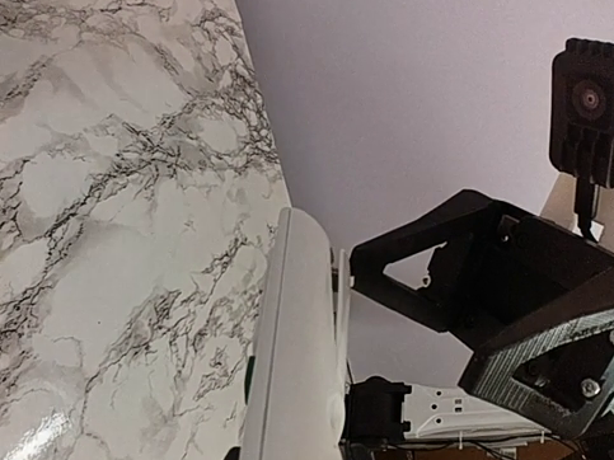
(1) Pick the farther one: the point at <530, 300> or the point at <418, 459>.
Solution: the point at <418, 459>
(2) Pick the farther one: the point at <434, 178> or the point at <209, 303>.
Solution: the point at <434, 178>
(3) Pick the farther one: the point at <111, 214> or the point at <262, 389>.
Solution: the point at <111, 214>
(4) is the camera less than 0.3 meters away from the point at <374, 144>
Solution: no
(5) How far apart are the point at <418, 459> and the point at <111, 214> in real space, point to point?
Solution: 2.464 meters
